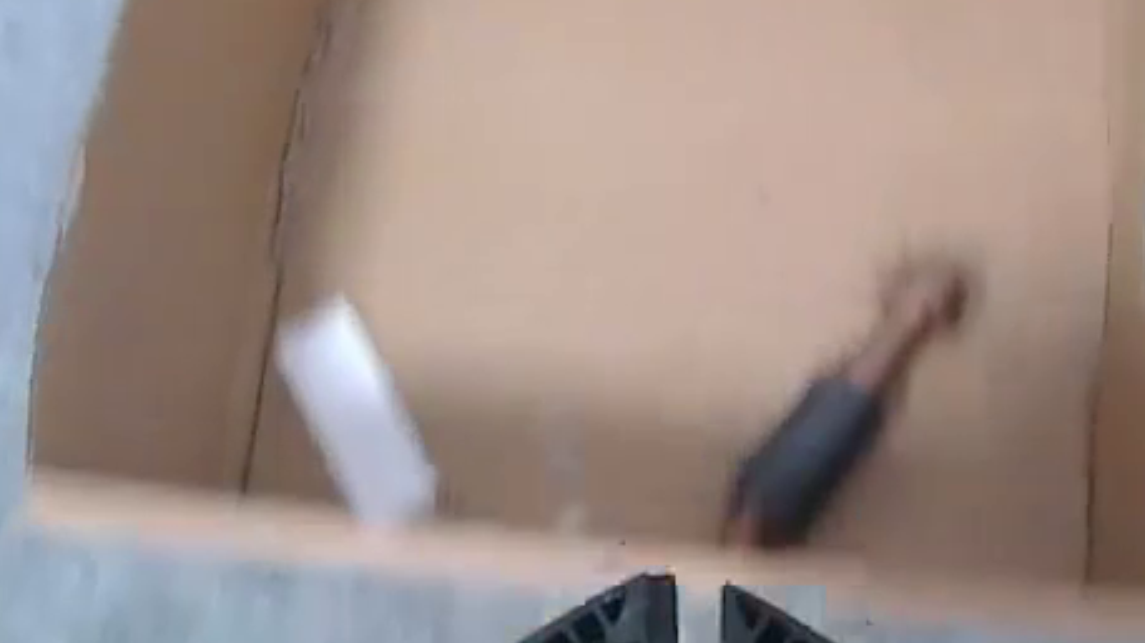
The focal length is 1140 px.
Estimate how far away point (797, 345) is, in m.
0.245
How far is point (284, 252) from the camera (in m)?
0.257
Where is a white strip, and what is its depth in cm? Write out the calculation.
Position in the image: (360, 413)
Endpoints: (315, 440), (400, 397)
Apparent span = √((400 − 315)² + (440 − 397)²) = 95 px
Physical span ≈ 2.1 cm
Depth = focal length × physical span ÷ apparent span = 1140 × 2.1 ÷ 95 = 25.2 cm
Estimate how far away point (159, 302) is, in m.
0.214
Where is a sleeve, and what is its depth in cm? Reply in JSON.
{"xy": [834, 418], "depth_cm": 22.9}
